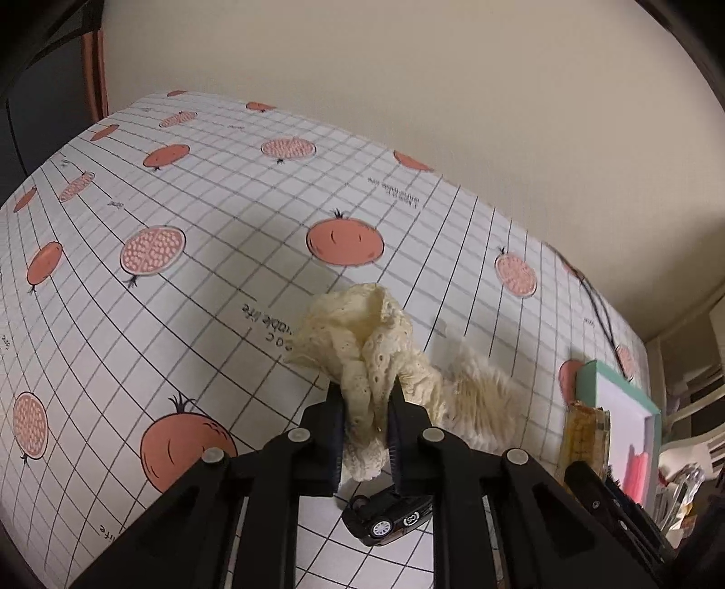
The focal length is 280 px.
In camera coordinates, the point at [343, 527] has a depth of 134mm.
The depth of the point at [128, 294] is 169mm.
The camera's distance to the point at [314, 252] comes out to 231mm.
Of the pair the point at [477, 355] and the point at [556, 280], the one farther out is the point at [556, 280].
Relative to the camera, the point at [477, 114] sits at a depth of 312mm.
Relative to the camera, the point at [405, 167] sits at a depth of 338mm.
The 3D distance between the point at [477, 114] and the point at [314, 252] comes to 334mm.
